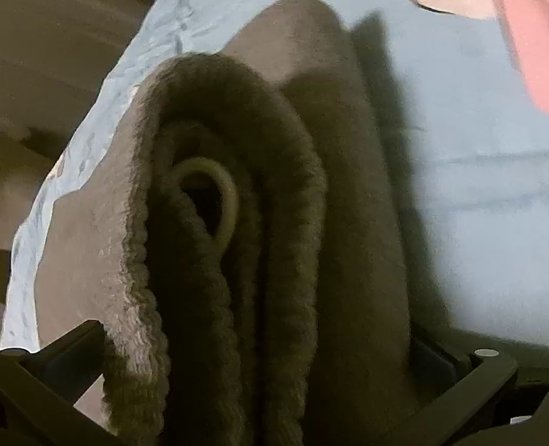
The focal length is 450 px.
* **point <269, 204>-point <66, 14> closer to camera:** point <269, 204>
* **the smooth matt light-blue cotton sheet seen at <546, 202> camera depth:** 111 millimetres
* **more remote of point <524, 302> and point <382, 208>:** point <382, 208>
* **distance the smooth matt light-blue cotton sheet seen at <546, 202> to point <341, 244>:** 61 millimetres
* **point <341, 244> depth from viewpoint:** 133 millimetres
